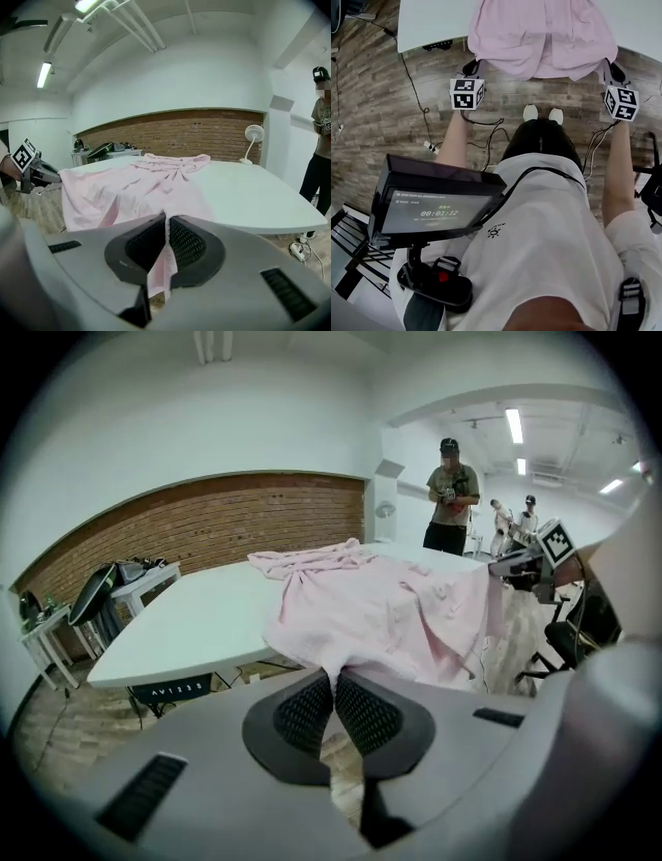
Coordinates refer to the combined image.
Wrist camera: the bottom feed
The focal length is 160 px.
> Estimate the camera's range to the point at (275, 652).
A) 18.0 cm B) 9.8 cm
A)
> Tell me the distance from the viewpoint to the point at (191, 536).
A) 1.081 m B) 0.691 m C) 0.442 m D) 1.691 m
A)
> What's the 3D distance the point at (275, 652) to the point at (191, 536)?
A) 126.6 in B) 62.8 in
B)
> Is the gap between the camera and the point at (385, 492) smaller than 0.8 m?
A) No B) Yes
A)
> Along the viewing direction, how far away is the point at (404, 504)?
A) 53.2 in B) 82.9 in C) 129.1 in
B)
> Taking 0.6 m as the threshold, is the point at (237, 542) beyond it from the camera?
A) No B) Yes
B)
